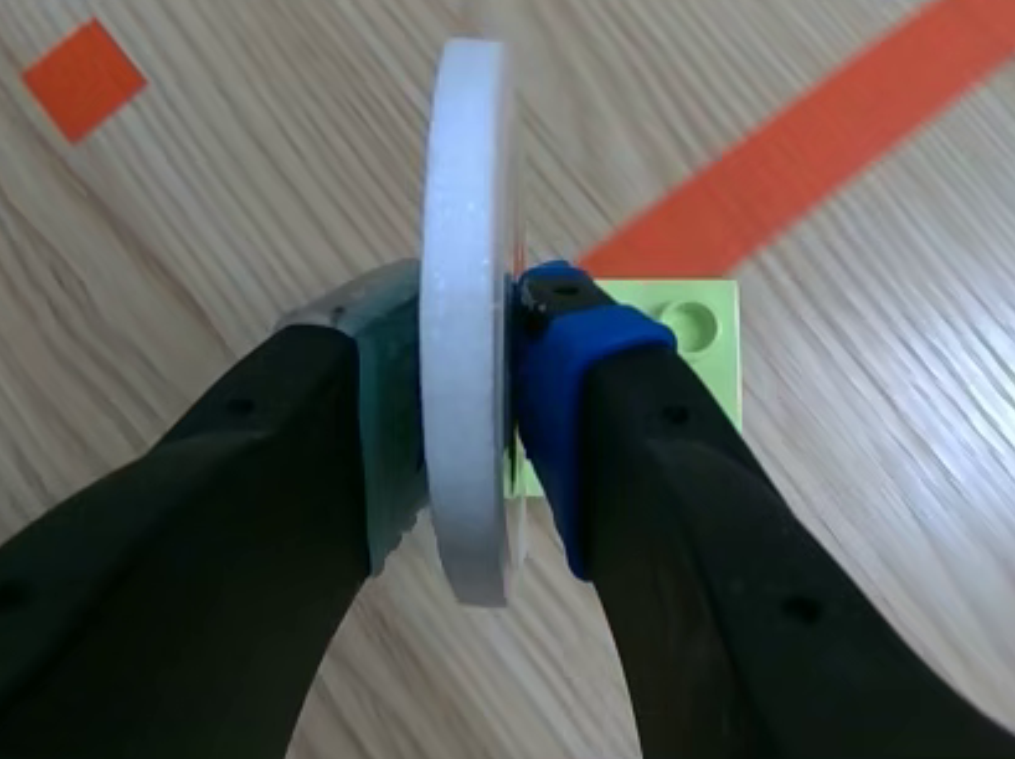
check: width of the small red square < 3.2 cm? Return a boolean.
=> true
